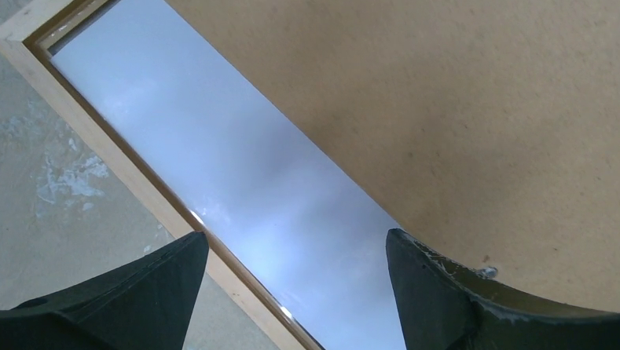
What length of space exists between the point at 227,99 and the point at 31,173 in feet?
0.493

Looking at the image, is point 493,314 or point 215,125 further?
point 215,125

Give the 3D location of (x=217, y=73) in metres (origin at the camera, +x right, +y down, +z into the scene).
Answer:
(-0.068, -0.074, 0.248)

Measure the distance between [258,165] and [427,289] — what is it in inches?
7.08

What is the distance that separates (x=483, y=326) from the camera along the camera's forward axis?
65 mm

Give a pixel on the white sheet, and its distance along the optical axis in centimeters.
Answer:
(236,176), 25.5 centimeters

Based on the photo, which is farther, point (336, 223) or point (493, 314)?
point (336, 223)

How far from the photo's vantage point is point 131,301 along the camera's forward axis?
84mm

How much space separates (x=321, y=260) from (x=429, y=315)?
7.02 inches

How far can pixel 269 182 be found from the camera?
10.18 inches

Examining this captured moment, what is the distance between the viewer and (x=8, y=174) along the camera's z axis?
24.2cm

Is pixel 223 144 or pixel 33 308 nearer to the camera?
pixel 33 308

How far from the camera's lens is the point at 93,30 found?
235 millimetres

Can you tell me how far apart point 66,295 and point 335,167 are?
0.668 ft

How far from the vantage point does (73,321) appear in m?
0.064

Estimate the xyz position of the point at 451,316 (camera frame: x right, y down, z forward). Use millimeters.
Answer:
(34, 34, 80)

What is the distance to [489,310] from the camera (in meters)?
0.064

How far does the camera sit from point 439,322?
8.7 centimetres
